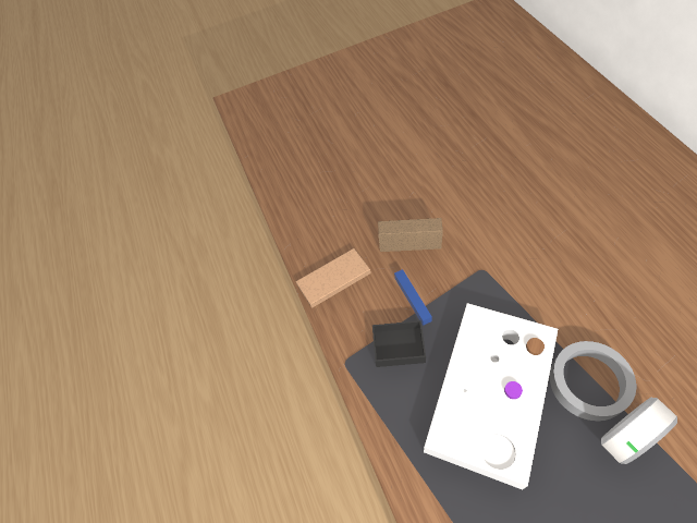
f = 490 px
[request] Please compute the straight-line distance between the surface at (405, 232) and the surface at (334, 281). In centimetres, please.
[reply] Approximately 13.4 centimeters
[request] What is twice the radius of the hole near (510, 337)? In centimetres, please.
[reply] Approximately 2.3 centimeters
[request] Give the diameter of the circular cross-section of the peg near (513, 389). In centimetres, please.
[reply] Approximately 2.1 centimeters
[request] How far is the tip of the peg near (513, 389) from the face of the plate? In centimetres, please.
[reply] Approximately 0.7 centimeters
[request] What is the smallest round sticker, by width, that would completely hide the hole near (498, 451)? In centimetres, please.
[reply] Approximately 4.1 centimeters
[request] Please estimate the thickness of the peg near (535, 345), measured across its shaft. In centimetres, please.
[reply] Approximately 2.2 centimeters
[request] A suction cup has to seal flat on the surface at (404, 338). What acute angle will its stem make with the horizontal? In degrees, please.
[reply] Approximately 90 degrees
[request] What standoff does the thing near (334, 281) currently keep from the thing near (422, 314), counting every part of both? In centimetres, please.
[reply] Approximately 4.0 centimeters
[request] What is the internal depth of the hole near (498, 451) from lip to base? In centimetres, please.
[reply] Approximately 0.6 centimeters
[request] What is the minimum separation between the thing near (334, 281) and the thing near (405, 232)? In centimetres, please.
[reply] Approximately 3.5 centimeters
